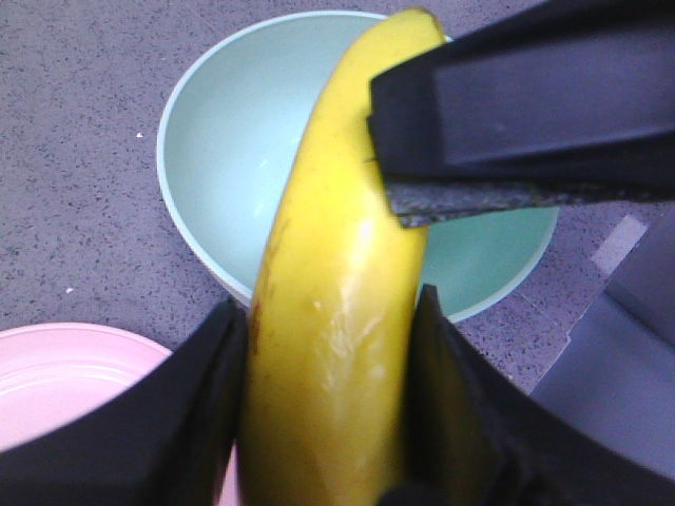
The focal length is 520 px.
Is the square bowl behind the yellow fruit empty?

The bowl behind the yellow fruit is round, not square.

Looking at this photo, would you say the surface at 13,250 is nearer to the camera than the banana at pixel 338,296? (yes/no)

no

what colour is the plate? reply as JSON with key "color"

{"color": "pink"}

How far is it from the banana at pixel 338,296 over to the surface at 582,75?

around 6.0 cm

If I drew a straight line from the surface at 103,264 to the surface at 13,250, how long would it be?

around 5.4 cm

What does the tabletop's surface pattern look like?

It's grey with fine dark speckles all over.

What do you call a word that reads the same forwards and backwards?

It's called a palindrome.

